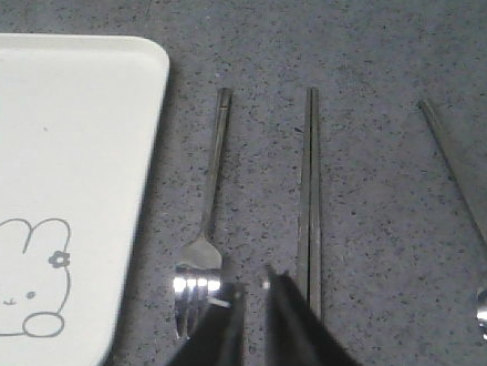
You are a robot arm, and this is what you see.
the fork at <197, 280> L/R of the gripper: Left.
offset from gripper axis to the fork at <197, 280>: Left: 0.030 m / down: 0.085 m.
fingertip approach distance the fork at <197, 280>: 0.154 m.
